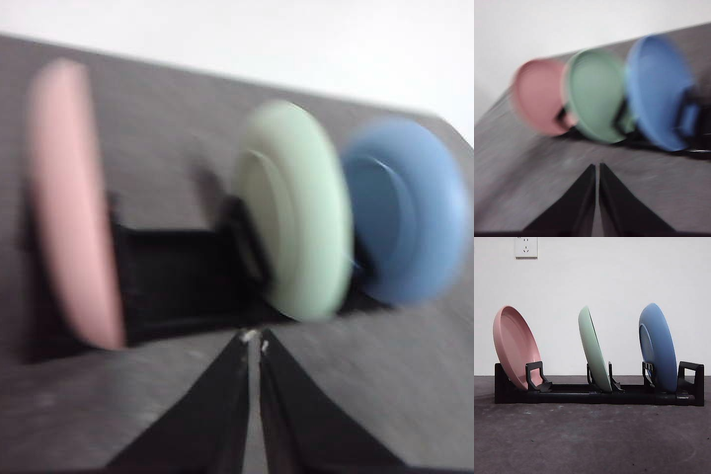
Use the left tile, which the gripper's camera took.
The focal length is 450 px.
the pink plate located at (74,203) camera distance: 232 millimeters.
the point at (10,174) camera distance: 455 millimeters.
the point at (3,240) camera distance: 404 millimeters.
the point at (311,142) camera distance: 317 millimeters.
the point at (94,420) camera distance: 335 millimeters.
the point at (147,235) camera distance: 448 millimeters.
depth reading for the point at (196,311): 427 millimeters.
